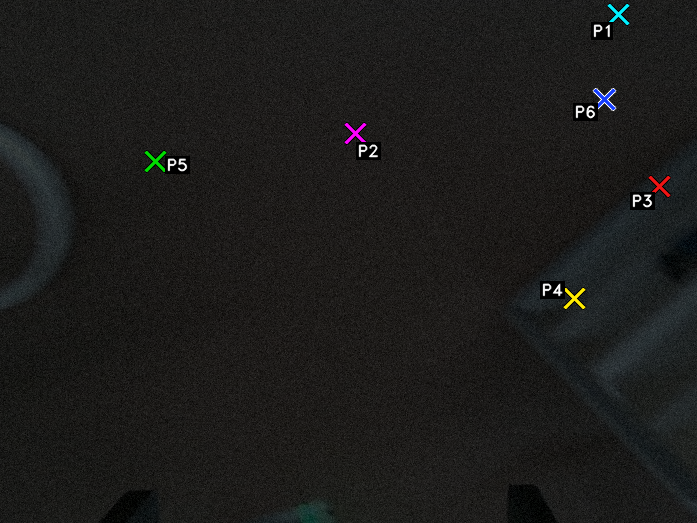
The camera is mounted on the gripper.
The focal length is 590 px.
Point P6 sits 532 millimetres from the camera.
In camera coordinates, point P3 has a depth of 548 millimetres.
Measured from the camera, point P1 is 505 millimetres away.
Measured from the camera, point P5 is 486 millimetres away.
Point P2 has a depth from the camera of 506 millimetres.
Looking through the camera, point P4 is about 554 millimetres away.
